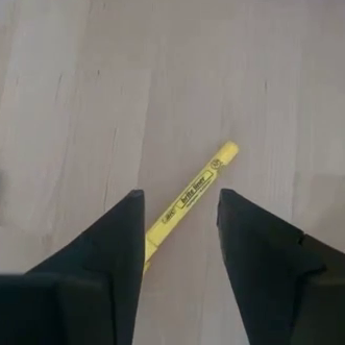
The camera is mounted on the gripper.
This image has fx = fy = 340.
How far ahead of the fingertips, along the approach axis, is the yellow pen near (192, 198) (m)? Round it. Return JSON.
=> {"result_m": 0.08}
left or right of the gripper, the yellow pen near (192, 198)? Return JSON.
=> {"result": "right"}
